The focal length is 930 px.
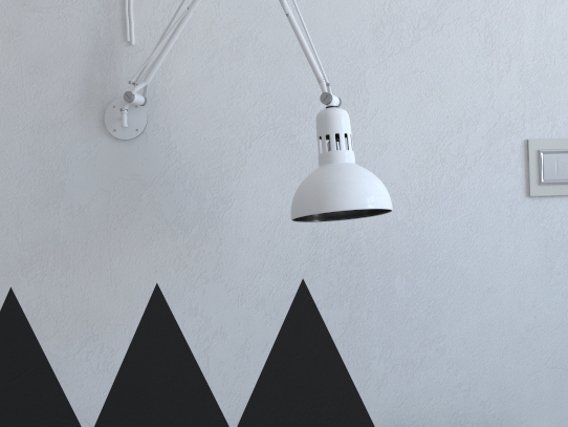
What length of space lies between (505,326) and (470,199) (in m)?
0.29

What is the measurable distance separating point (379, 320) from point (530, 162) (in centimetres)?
49

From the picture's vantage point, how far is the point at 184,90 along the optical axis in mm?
2093

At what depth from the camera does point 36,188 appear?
6.83ft

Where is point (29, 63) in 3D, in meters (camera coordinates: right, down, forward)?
(-0.55, -0.32, 2.11)

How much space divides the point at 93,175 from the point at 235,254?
353 mm

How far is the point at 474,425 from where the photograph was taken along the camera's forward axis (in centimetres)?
202

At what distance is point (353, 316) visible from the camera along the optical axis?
6.70 feet

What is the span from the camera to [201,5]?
2108mm

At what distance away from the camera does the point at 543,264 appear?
204 cm

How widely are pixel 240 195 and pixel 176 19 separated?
1.35 feet

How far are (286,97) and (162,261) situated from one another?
45cm

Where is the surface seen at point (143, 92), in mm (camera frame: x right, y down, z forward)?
(-303, -259, 2069)

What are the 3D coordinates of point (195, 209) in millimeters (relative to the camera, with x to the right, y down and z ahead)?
(-193, -8, 2071)

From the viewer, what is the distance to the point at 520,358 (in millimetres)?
2025

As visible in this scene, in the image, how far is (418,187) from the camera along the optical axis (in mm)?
2063

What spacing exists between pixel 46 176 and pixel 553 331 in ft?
3.84

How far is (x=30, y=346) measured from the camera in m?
2.06
